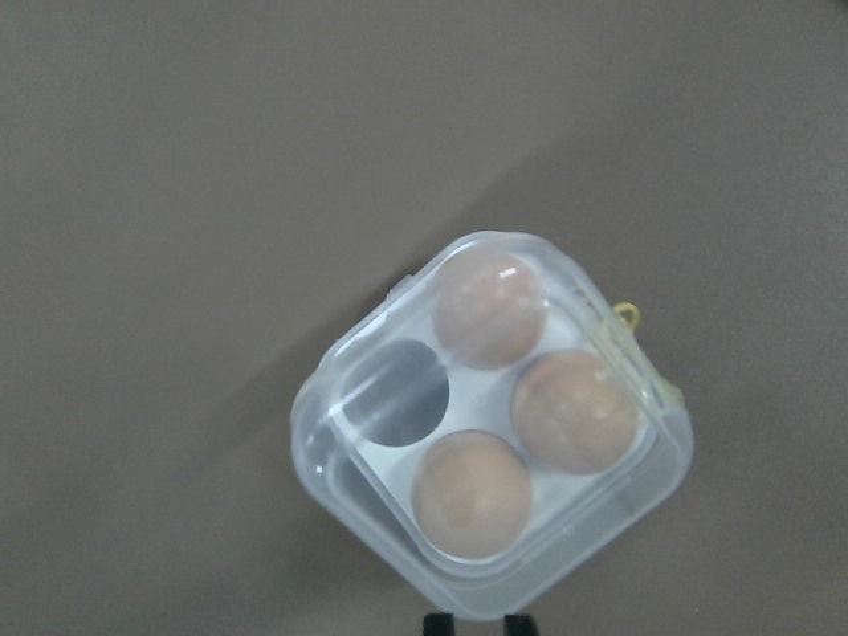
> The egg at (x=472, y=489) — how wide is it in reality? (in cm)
4
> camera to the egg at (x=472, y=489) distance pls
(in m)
0.21
